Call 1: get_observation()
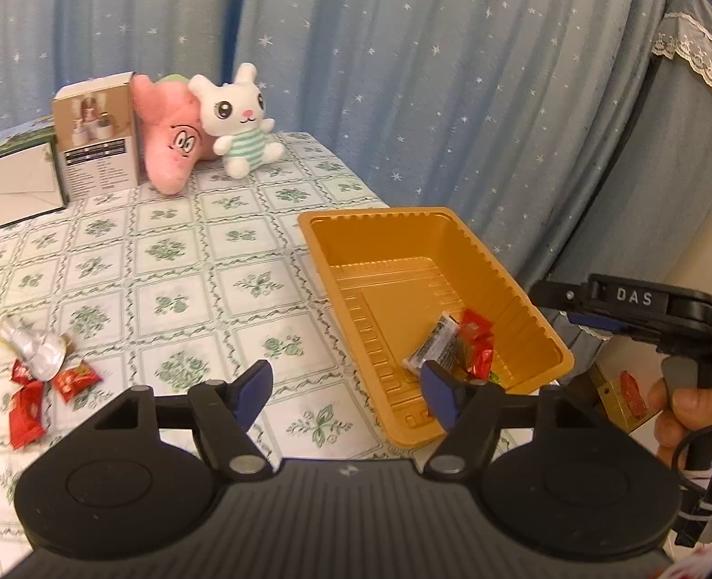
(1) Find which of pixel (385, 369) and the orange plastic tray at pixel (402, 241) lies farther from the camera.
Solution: The orange plastic tray at pixel (402, 241)
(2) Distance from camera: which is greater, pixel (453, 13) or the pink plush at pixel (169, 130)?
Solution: Pixel (453, 13)
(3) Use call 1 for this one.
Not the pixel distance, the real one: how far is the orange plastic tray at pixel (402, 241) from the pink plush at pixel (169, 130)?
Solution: About 0.414 m
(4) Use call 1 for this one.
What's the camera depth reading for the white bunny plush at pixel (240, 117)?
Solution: About 0.477 m
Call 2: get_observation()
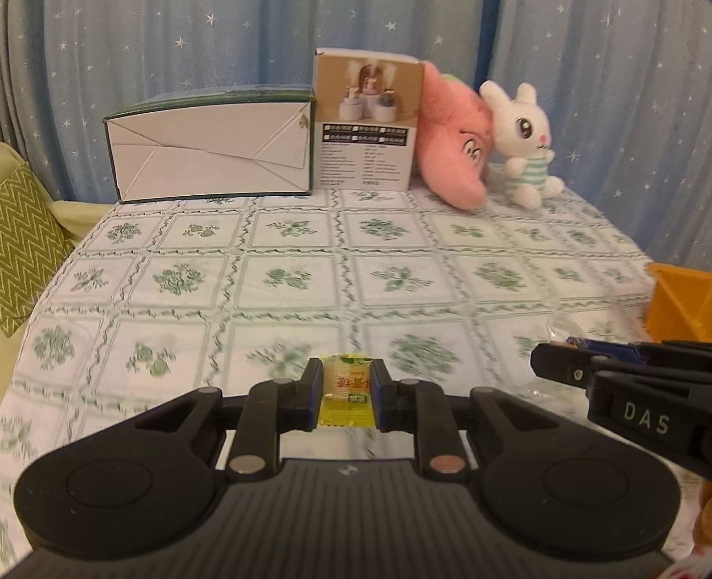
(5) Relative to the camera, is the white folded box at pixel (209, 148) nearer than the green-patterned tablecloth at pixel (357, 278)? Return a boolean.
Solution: False
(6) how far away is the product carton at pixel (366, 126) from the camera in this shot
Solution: About 0.406 m
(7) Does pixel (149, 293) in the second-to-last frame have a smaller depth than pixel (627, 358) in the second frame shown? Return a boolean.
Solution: False
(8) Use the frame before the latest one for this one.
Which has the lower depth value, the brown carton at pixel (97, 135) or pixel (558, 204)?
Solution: The brown carton at pixel (97, 135)
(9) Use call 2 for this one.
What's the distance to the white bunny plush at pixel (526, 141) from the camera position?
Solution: About 0.412 m
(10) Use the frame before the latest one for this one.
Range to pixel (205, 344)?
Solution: About 0.313 m
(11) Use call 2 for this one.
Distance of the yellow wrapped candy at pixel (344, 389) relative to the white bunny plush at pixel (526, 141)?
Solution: About 0.449 m
